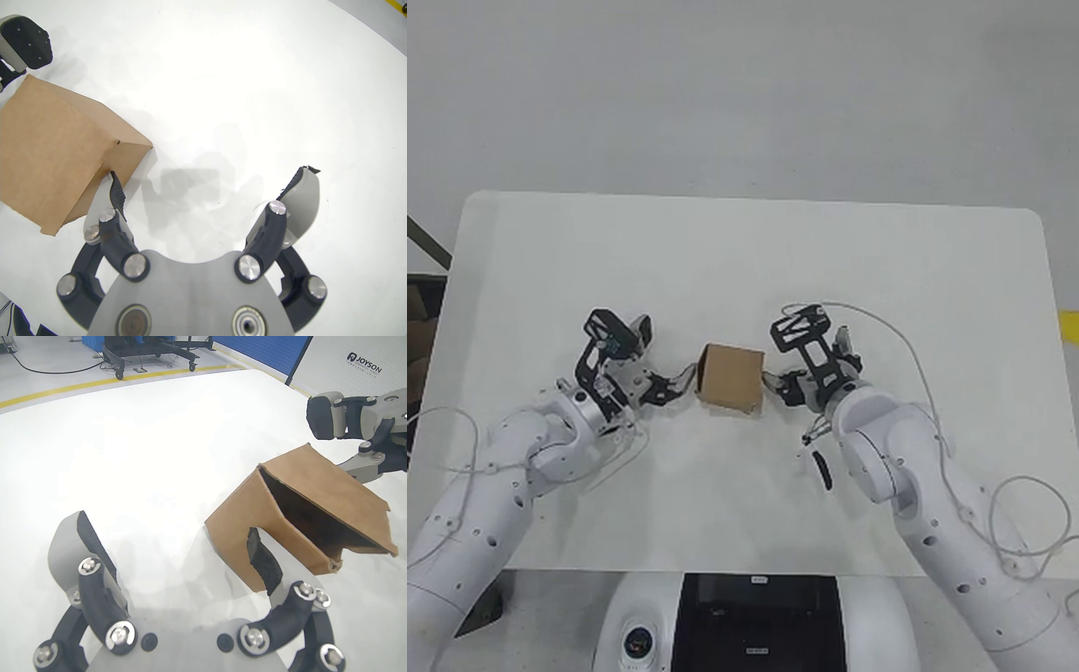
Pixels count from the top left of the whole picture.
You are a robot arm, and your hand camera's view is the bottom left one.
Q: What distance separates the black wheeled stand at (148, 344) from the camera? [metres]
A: 1.992
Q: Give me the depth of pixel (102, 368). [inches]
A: 69.7
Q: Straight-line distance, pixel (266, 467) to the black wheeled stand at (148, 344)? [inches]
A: 105.2
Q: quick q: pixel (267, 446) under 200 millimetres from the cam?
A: No.
